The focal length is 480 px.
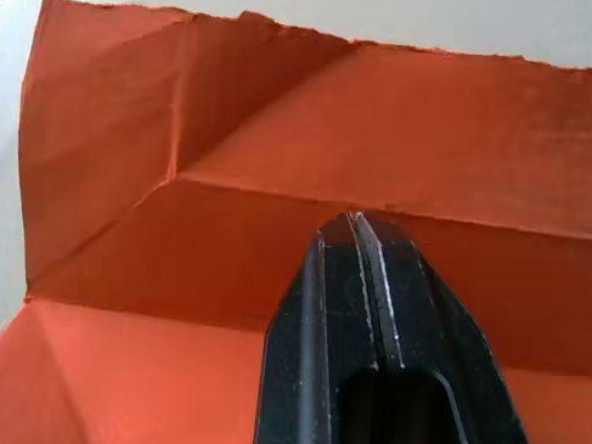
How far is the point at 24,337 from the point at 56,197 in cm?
3.5

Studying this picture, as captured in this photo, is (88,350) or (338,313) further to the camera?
(88,350)

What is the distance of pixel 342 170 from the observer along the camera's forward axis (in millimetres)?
103

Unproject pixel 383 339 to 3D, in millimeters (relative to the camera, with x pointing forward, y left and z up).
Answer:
(62, -11, -15)

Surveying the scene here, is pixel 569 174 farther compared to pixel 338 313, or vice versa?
pixel 569 174

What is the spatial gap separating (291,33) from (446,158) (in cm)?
4.6

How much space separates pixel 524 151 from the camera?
0.100 metres

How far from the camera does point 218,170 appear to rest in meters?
0.105

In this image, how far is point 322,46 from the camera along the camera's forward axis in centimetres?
11.2

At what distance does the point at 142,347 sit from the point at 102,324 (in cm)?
1.2

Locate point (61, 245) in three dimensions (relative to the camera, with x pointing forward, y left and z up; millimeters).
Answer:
(116, 55, -5)

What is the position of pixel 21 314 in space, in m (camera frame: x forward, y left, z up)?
(0.122, 0.068, -0.023)

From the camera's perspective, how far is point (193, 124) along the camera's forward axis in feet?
0.353

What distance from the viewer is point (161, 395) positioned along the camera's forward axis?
0.108 metres

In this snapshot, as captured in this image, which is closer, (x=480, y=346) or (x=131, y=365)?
(x=480, y=346)

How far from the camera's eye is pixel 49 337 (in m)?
0.117

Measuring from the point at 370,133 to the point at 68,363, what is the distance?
0.086 m

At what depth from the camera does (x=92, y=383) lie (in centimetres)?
11.0

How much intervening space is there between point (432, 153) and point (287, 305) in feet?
0.174

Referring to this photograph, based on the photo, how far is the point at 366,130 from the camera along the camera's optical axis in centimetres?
10.6
